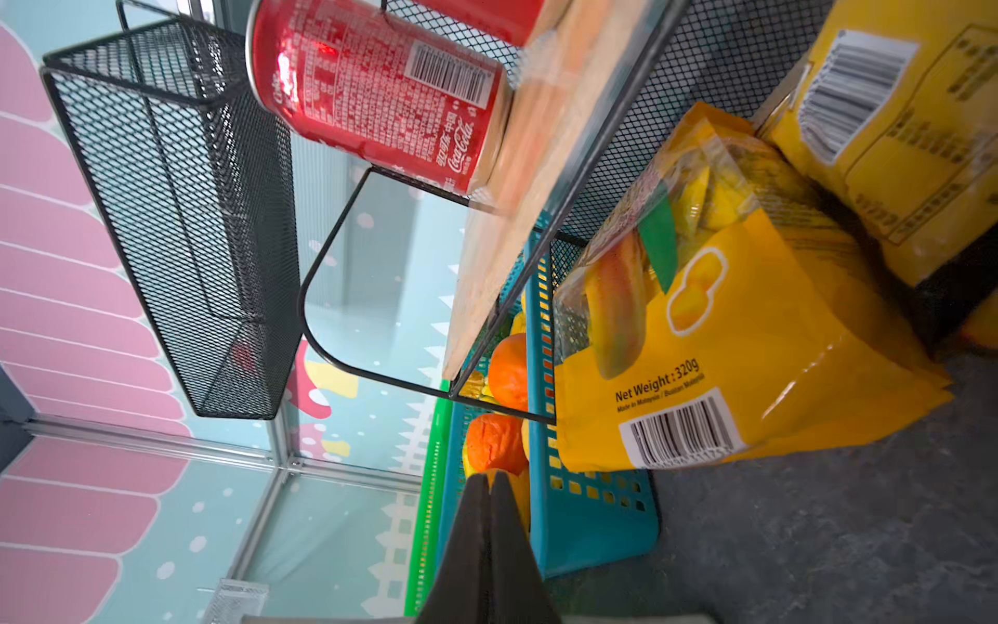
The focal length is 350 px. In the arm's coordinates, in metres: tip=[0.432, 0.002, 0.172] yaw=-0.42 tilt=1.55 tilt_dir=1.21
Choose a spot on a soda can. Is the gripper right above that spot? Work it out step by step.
Soda can: at (379, 91)
Spot straight below the gripper: (922, 587)
Gap right in the image ≈ 0.068 m, after correcting for the viewing angle (in raw pixels, the point is left of the landing spot)
Gap up in the image ≈ 0.121 m
Image right, in the arm's axes = (cos(yaw), sin(yaw)) = (cos(-0.42), sin(-0.42)) = (0.913, -0.408)
Image up, in the arm's axes = (-sin(yaw), cos(yaw)) = (0.408, 0.913)
Move = gap right * image right + gap up * image up = 0.068 * (0.913, -0.408) + 0.121 * (0.408, 0.913) = (0.111, 0.083) m
Target = tip + move = (0.432, 0.002) + (0.111, 0.083) = (0.543, 0.085) m
Distance to move = sqrt(0.111^2 + 0.083^2) = 0.139 m
Lined up (within 0.02 m)? 0.139 >= 0.02, so no
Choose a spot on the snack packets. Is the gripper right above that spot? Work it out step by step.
Snack packets: at (729, 335)
Spot straight below the gripper: (922, 587)
Gap right in the image ≈ 0.046 m, after correcting for the viewing angle (in raw pixels, the point is left of the landing spot)
Gap up in the image ≈ 0.042 m
Image right, in the arm's axes = (cos(yaw), sin(yaw)) = (cos(-0.42), sin(-0.42)) = (0.913, -0.408)
Image up, in the arm's axes = (-sin(yaw), cos(yaw)) = (0.408, 0.913)
Move = gap right * image right + gap up * image up = 0.046 * (0.913, -0.408) + 0.042 * (0.408, 0.913) = (0.059, 0.020) m
Target = tip + move = (0.432, 0.002) + (0.059, 0.020) = (0.491, 0.022) m
Distance to move = sqrt(0.059^2 + 0.020^2) = 0.062 m
Lined up (within 0.02 m)? 0.062 >= 0.02, so no
